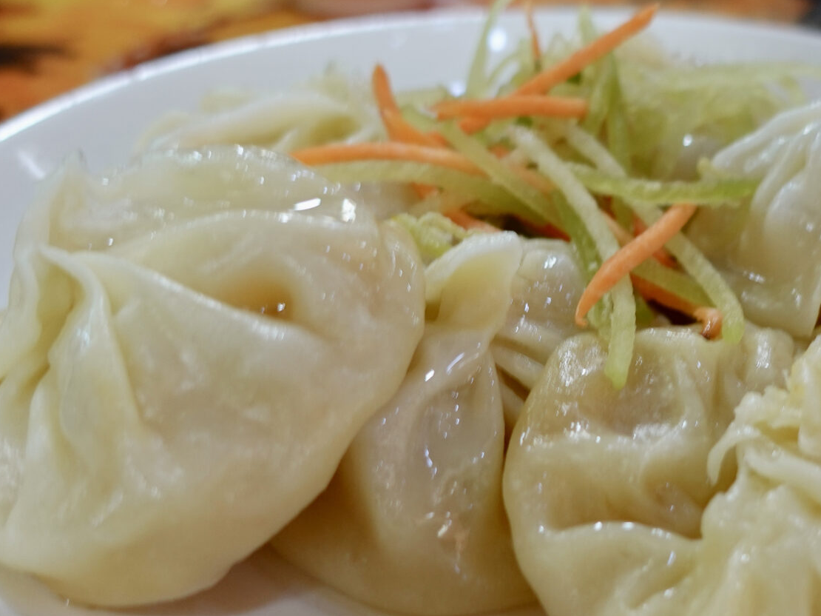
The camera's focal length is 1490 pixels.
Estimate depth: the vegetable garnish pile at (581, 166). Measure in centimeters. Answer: 27.3 centimeters
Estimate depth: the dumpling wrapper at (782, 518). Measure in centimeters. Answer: 20.5 centimeters
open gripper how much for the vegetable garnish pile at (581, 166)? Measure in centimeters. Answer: 8.4 centimeters
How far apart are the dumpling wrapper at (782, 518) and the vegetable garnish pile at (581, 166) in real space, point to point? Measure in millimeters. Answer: 94 millimeters
